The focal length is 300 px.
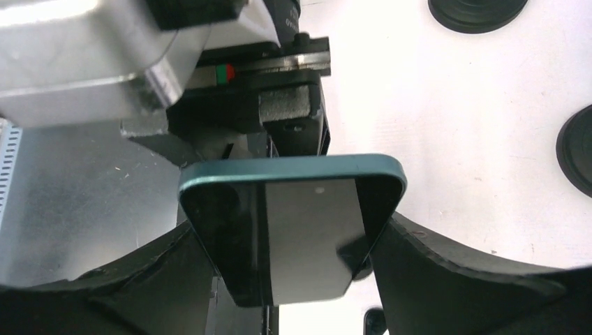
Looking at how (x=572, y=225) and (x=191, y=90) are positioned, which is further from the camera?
(x=572, y=225)

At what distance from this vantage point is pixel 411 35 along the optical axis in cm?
38.5

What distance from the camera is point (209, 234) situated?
0.106 m

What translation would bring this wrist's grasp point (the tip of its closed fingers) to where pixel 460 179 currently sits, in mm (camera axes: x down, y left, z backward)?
(-8, -183, -182)

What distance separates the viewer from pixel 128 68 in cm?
6.0

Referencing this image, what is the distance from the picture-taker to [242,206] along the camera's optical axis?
9.7 centimetres

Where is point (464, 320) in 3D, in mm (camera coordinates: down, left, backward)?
(32, -36, -63)

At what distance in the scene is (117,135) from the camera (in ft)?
1.572

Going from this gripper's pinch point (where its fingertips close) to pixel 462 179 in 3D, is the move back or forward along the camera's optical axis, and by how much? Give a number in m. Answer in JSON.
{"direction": "forward", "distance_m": 0.182}

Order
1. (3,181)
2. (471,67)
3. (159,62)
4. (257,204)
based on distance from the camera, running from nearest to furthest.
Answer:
1. (159,62)
2. (257,204)
3. (471,67)
4. (3,181)

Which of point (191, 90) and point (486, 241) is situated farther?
point (486, 241)

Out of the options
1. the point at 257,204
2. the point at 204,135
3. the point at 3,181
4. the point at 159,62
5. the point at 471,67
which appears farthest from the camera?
the point at 3,181

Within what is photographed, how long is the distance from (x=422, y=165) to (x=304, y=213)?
0.282m

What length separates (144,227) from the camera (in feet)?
1.381

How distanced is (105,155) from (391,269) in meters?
0.498

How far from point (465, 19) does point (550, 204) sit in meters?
0.230

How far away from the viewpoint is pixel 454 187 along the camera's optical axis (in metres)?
0.331

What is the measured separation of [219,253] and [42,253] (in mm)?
502

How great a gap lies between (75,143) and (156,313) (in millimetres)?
537

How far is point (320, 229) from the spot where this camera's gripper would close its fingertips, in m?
0.040

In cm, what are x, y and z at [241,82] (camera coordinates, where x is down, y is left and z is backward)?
(-3.1, 1.9, -10.7)

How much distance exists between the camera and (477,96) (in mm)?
347

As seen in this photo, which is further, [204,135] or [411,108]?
[411,108]

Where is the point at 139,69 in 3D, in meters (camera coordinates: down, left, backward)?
(-0.020, 0.032, -0.061)

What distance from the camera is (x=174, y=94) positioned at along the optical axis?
0.070 meters

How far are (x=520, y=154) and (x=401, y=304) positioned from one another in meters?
0.308

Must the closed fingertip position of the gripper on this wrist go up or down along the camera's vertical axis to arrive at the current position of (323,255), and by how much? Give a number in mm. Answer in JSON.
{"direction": "down", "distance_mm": 19}
